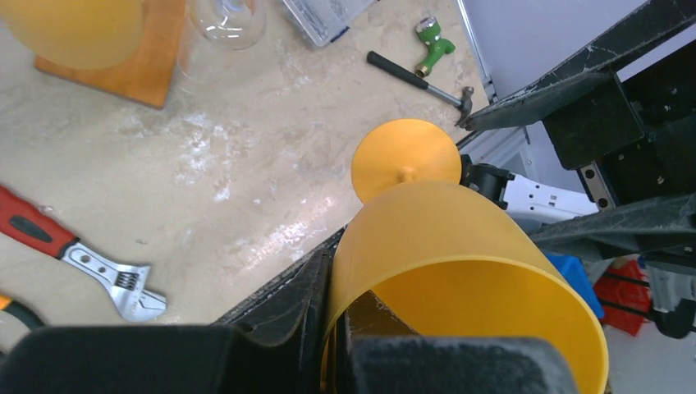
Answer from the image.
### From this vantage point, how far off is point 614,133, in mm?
204 mm.

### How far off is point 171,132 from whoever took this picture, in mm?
441 mm.

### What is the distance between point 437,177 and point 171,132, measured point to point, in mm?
357 mm.

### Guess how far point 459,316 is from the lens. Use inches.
6 in.

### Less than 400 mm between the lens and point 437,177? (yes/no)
Yes.

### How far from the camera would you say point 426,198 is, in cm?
11 cm.

